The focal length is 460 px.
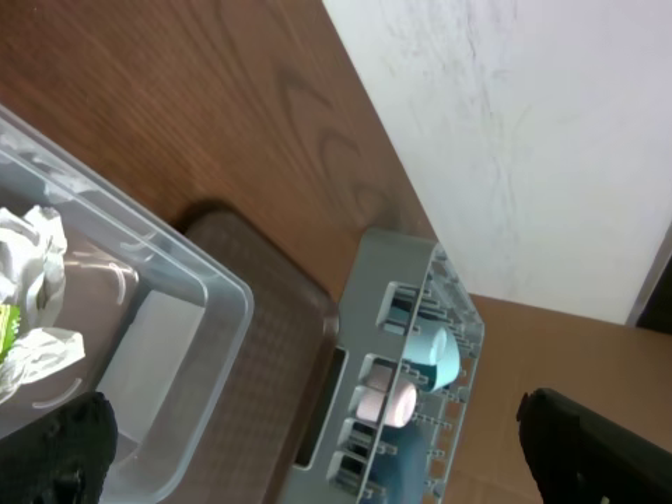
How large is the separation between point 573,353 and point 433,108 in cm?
74.8

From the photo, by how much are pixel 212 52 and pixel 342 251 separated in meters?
0.302

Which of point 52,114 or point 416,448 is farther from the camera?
point 416,448

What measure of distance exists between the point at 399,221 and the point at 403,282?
182 millimetres

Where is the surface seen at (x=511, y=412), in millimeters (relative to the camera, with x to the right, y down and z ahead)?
(392, 359, 1033)

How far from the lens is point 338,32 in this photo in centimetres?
49.5

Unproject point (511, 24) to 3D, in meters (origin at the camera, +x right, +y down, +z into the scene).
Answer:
(0.161, -0.210, 0.424)

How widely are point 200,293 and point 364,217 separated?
364 mm

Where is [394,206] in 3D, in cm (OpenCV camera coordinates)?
(8.9, -7.0, 71.1)

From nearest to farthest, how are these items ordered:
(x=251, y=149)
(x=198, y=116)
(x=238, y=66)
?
(x=198, y=116)
(x=238, y=66)
(x=251, y=149)

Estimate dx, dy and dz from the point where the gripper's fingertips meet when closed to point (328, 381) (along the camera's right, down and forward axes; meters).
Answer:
(-0.005, 0.126, 0.465)

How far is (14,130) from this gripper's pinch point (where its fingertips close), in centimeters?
17.2

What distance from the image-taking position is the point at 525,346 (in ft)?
3.555

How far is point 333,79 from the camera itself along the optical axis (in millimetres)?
504

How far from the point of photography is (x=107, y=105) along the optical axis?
11.14 inches

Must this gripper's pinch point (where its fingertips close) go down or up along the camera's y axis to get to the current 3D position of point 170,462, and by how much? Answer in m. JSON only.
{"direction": "down", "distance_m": 0.087}

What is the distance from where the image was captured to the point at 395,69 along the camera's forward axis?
523 millimetres

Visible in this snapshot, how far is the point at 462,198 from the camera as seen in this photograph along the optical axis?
74.9 cm

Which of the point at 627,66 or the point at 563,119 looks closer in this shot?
the point at 627,66

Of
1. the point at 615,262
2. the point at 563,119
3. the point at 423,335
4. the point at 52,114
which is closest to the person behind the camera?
the point at 52,114

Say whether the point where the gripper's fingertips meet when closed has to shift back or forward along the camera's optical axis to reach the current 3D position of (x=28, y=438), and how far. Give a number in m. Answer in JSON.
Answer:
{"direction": "back", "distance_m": 0.027}

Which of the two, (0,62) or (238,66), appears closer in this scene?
(0,62)

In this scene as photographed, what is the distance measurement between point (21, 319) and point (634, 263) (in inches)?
33.61

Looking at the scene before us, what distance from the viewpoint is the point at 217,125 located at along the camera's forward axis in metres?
0.368

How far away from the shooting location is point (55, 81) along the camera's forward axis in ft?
0.830

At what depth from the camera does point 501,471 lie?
39.01 inches

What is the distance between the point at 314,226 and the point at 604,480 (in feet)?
1.515
